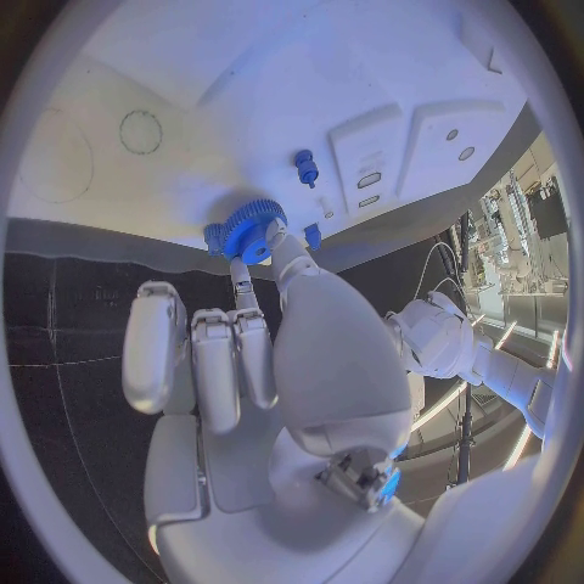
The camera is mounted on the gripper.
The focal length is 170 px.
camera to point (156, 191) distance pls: Point (156, 191) has a depth from the camera of 85 mm.
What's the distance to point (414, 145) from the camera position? Looking through the camera, point (414, 145) is about 91 mm away.
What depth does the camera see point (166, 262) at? The image puts point (166, 262) at a depth of 180 mm.
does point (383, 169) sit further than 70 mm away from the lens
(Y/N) Y
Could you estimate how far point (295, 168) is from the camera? From the viewpoint of this photo, point (295, 168) is 114 mm away.
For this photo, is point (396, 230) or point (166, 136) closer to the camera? Checking point (396, 230) against point (166, 136), the one with less depth is point (166, 136).
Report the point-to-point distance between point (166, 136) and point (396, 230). The vector from point (166, 136) to point (396, 230) has a length of 411 mm.
